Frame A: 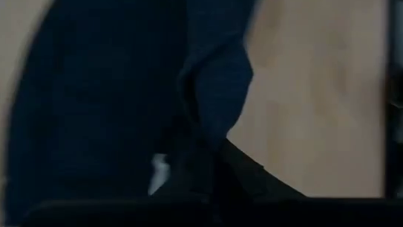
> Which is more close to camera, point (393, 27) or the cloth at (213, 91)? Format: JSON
{"value": "cloth at (213, 91)"}
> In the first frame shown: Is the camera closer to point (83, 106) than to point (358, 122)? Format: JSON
{"value": true}
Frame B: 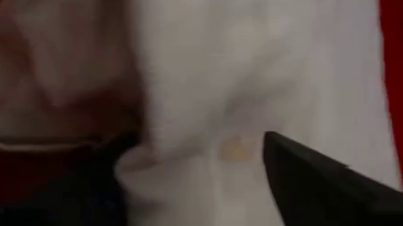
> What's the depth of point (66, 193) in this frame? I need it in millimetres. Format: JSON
{"value_mm": 62}
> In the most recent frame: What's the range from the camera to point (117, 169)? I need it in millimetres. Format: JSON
{"value_mm": 78}
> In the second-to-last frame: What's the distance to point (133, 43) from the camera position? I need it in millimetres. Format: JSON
{"value_mm": 218}
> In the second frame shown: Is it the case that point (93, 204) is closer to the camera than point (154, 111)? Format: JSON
{"value": true}
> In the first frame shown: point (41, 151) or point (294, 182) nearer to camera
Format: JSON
{"value": "point (41, 151)"}
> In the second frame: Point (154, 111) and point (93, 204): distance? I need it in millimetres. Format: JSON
{"value_mm": 33}
